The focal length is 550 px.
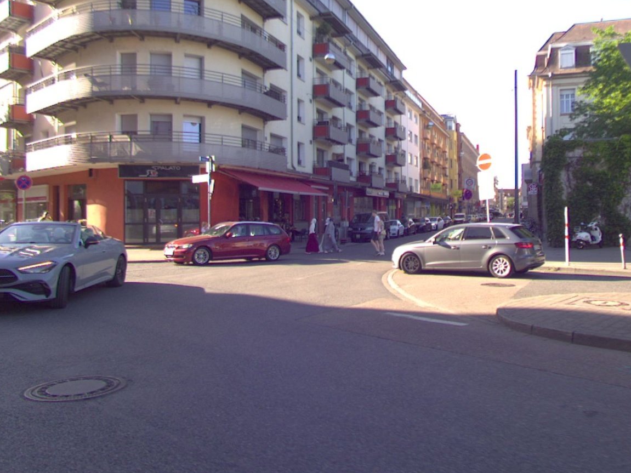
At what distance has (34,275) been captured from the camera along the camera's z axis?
9120mm

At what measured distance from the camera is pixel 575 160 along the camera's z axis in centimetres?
2489

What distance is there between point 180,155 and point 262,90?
19.0 ft

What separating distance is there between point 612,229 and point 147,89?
71.9 ft

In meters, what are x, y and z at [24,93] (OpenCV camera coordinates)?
(-17.27, -8.34, 33.99)

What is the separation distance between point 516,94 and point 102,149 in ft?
82.2

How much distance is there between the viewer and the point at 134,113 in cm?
2600

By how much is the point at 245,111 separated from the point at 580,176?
1675 centimetres

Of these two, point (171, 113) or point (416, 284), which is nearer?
point (416, 284)

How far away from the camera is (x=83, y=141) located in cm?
2505

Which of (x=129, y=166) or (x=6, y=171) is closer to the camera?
(x=129, y=166)

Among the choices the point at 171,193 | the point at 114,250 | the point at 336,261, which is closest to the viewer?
the point at 114,250

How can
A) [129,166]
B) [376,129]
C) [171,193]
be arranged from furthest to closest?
1. [376,129]
2. [171,193]
3. [129,166]

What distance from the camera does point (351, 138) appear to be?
4685cm

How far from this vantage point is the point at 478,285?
11.9 m

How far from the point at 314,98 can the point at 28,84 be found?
1718 centimetres

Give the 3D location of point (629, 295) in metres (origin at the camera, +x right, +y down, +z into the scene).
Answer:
(5.24, 0.98, 8.78)

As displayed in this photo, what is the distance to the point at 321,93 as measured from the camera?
123ft

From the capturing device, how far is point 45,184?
102 ft

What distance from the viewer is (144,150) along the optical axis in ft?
80.1

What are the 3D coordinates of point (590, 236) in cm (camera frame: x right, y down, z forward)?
(1229, 3, 2349)

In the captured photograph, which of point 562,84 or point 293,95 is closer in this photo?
point 293,95

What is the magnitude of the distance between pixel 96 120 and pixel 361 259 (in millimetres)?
14793
